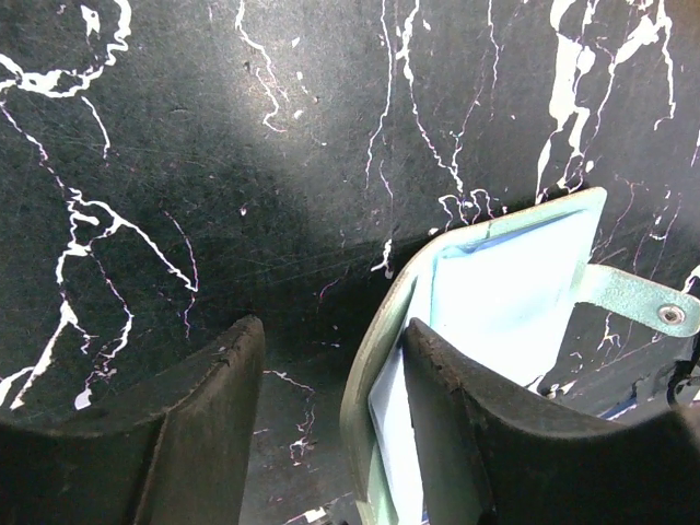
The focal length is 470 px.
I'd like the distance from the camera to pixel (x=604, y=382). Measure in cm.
30.4 cm.

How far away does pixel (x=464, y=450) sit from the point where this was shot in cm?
7.5 cm.

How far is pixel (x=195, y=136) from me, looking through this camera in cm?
11.2 cm.

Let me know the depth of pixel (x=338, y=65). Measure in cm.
11.9 cm.

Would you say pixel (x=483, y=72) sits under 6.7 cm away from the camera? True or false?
False.

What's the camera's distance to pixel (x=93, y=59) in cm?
9.5 cm.

